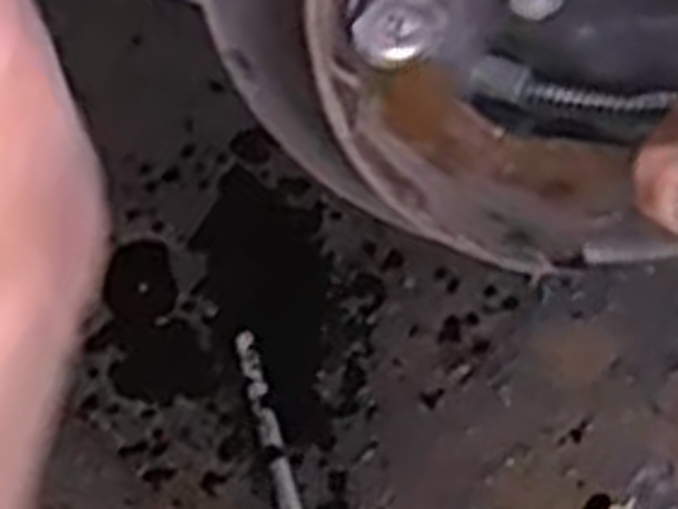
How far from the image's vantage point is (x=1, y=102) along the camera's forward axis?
187 millimetres

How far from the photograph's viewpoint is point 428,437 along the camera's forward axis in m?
0.85

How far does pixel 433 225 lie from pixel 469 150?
2.1cm

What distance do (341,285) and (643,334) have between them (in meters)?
0.18

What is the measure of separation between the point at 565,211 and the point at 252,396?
1.635 ft

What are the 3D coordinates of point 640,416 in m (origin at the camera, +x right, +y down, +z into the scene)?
(0.169, 0.091, 0.837)

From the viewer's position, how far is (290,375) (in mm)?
880

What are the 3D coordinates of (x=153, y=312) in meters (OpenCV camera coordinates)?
(-0.108, 0.034, 0.920)

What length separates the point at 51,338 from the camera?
22.9 cm

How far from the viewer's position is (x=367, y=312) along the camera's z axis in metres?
0.90

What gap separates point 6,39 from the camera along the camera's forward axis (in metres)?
0.19

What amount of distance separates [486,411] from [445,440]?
3.0 cm

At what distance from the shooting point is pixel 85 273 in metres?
0.24

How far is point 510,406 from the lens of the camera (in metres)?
0.85

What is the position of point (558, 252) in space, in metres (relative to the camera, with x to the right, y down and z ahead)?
(0.059, -0.001, 0.402)

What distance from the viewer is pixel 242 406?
0.87 meters
